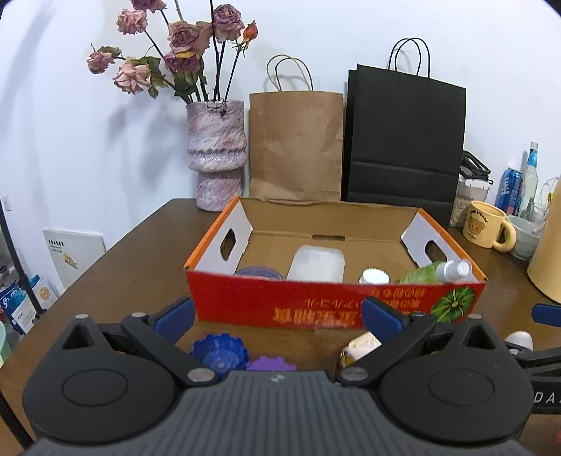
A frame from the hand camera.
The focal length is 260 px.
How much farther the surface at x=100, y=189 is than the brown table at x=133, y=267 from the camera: 34.4 cm.
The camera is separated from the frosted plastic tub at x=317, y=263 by 32.0 cm.
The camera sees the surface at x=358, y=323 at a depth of 25.7 cm.
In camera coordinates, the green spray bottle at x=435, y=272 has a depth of 24.2 cm.
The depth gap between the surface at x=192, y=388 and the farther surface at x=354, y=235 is 40.6 cm.
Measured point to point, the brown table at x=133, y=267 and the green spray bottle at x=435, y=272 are 41.6 cm apart.
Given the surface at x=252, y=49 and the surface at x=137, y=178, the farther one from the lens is the surface at x=137, y=178.
